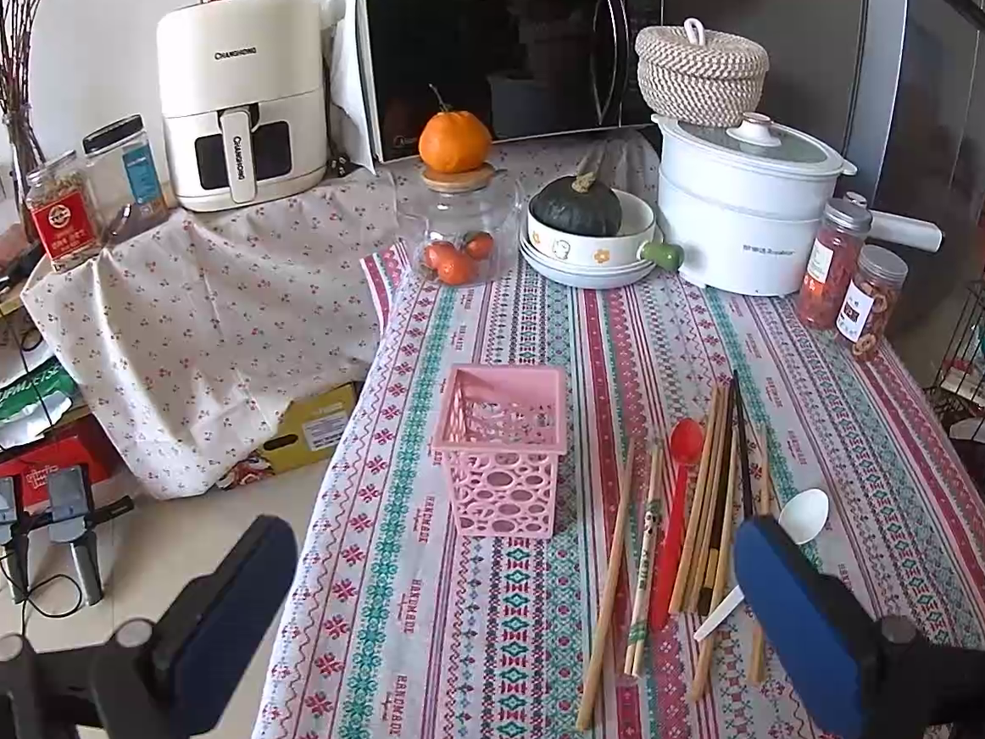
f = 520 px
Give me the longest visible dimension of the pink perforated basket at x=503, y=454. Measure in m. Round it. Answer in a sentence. It measures roughly 0.12 meters.
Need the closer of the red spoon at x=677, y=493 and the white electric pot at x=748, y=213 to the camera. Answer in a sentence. The red spoon is the nearer one.
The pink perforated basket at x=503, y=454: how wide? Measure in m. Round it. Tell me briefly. roughly 0.07 meters
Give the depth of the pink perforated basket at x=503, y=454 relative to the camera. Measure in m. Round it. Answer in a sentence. I'd estimate 0.30 meters.
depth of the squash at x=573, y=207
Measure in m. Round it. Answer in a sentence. I'd say 0.55 meters.
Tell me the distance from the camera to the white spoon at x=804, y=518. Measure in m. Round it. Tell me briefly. Close to 0.34 meters.
